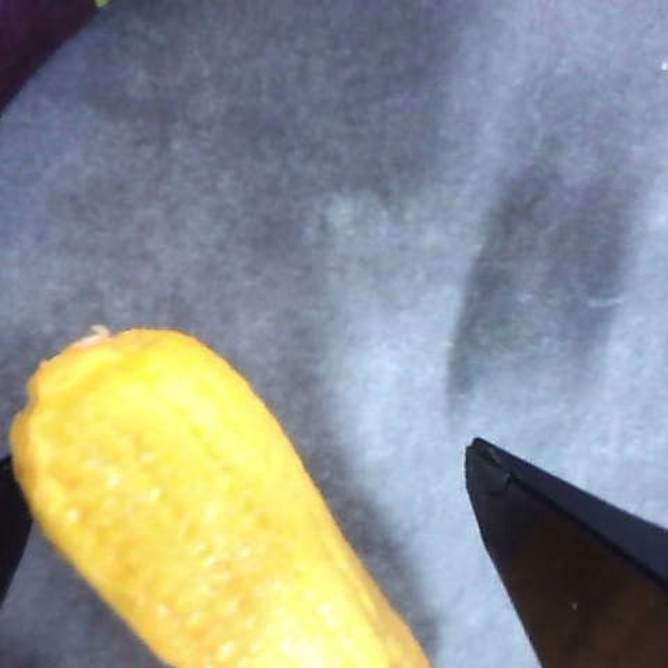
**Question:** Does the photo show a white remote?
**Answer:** no

